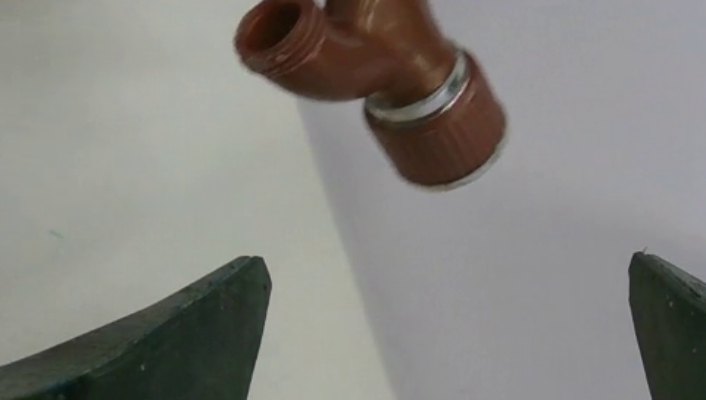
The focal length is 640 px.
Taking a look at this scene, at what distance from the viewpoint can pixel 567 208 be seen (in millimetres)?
708

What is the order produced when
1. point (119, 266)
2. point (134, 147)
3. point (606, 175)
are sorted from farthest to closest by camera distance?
point (606, 175) > point (134, 147) > point (119, 266)

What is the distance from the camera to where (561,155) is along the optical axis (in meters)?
0.696

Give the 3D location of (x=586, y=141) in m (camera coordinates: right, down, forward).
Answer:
(0.262, -0.065, 0.684)

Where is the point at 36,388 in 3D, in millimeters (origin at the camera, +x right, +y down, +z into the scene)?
(-36, 22, 80)

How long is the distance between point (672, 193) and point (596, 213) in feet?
0.287

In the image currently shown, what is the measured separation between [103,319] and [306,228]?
305 mm

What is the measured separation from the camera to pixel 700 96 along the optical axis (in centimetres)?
63.3

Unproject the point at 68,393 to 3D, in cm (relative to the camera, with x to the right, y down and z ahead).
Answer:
(-3.3, 2.3, 8.0)

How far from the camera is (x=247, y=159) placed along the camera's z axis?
1.954 feet

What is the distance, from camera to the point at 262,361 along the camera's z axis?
1.745 ft

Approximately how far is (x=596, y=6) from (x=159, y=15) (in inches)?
16.99

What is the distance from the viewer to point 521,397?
0.779 meters

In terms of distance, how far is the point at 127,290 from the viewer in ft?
1.357

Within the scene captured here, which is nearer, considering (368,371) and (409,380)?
(368,371)

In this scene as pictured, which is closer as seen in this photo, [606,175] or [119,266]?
[119,266]

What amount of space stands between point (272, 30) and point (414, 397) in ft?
2.449

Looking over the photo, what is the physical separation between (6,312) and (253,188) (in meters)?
0.276

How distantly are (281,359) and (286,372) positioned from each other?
1.2 centimetres

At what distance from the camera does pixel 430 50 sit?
0.160 meters

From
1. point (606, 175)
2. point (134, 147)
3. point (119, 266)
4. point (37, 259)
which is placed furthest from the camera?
point (606, 175)

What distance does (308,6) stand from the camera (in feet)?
0.449

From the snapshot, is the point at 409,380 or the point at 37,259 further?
the point at 409,380
